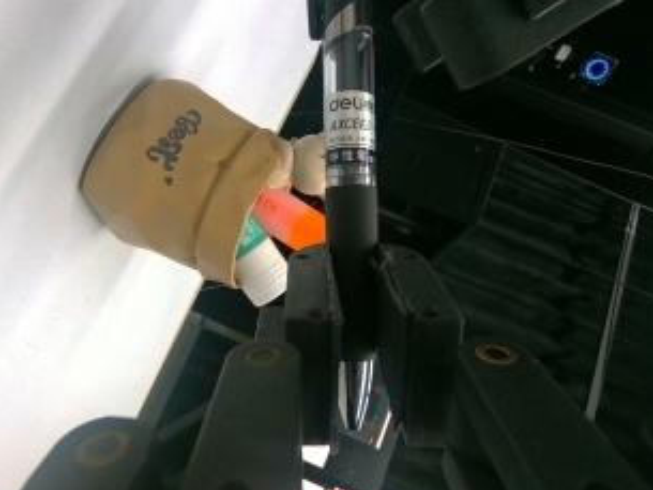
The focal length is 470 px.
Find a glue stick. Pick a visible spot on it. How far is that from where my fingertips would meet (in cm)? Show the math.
Where the fingertips would meet: pixel (348, 283), depth ≈ 11.2 cm
Glue stick: pixel (292, 221), depth ≈ 24.4 cm
Forward = object depth − fingertip depth = 24.4 − 11.2 = 13.2 cm
Right of the fingertips ≈ -1.9 cm
Down from the fingertips ≈ -2.5 cm
Straight-line distance = √(forward² + right² + down²) = √(13.2² + (-1.9)² + (-2.5)²) = 13.6 cm
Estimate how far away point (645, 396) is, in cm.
301.5
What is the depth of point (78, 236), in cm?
21.9
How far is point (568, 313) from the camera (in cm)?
314.3
